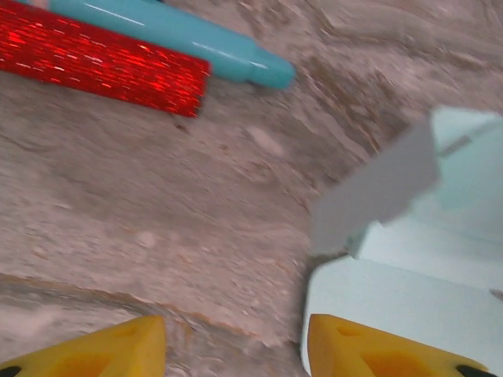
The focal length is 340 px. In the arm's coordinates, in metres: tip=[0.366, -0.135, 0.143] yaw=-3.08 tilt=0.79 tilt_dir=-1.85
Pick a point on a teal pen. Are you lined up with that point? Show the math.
Teal pen: pixel (183, 34)
Spot straight below the gripper: (172, 319)
Offset right in the image ~ -0.007 m (as if seen from straight overhead; perspective puts the point's pixel right of the landing spot)
Offset up in the image ~ 0.180 m
Image right, in the arm's axes = (cos(yaw), sin(yaw)) = (cos(-3.08), sin(-3.08)) = (-0.998, -0.062)
Image up, in the arm's axes = (-sin(yaw), cos(yaw)) = (0.062, -0.998)
Move = offset right * image right + offset up * image up = -0.007 * (-0.998, -0.062) + 0.180 * (0.062, -0.998) = (0.018, -0.179) m
Goal = tip + move = (0.366, -0.135) + (0.018, -0.179) = (0.384, -0.314) m
Distance to move = sqrt(0.018**2 + (-0.179)**2) = 0.180 m
Lined up (within 0.02 m)? 0.180 >= 0.02, so no
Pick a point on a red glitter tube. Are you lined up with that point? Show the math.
Red glitter tube: pixel (80, 56)
Spot straight below the gripper: (172, 319)
Offset right in the image ~ -0.066 m
Offset up in the image ~ 0.148 m
Image right, in the arm's axes = (cos(yaw), sin(yaw)) = (cos(-3.08), sin(-3.08)) = (-0.998, -0.062)
Image up, in the arm's axes = (-sin(yaw), cos(yaw)) = (0.062, -0.998)
Move = offset right * image right + offset up * image up = -0.066 * (-0.998, -0.062) + 0.148 * (0.062, -0.998) = (0.075, -0.144) m
Goal = tip + move = (0.366, -0.135) + (0.075, -0.144) = (0.441, -0.279) m
Distance to move = sqrt(0.075**2 + (-0.144)**2) = 0.162 m
Lined up (within 0.02 m)? 0.162 >= 0.02, so no
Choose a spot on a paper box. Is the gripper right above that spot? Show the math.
Paper box: pixel (434, 293)
Spot straight below the gripper: (172, 319)
Offset right in the image ~ 0.208 m
Offset up in the image ~ 0.016 m
Image right, in the arm's axes = (cos(yaw), sin(yaw)) = (cos(-3.08), sin(-3.08)) = (-0.998, -0.062)
Image up, in the arm's axes = (-sin(yaw), cos(yaw)) = (0.062, -0.998)
Move = offset right * image right + offset up * image up = 0.208 * (-0.998, -0.062) + 0.016 * (0.062, -0.998) = (-0.207, -0.029) m
Goal = tip + move = (0.366, -0.135) + (-0.207, -0.029) = (0.159, -0.164) m
Distance to move = sqrt((-0.207)**2 + (-0.029)**2) = 0.209 m
Lined up (within 0.02 m)? 0.209 >= 0.02, so no
